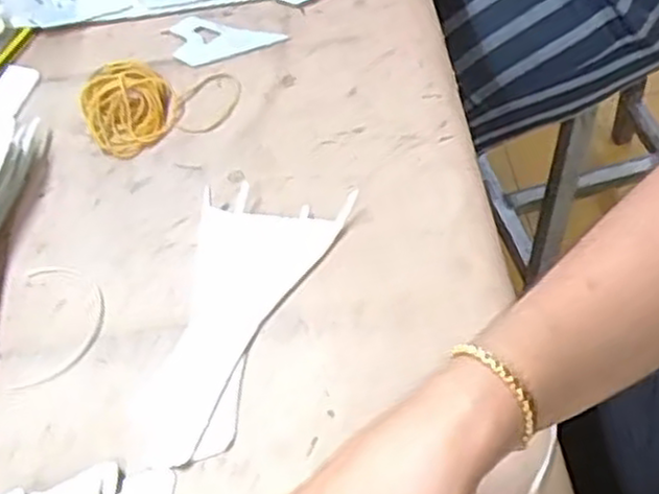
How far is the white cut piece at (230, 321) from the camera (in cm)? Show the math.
Edge pixels: (245, 182), (152, 468)
Actual size ≈ 16.2 cm
Apparent size = √((245 − 152)² + (468 − 182)²) = 301 px
Focal length ≈ 790 px
Depth = focal length × actual size ÷ apparent size = 790 × 16.2 ÷ 301 = 42.5 cm
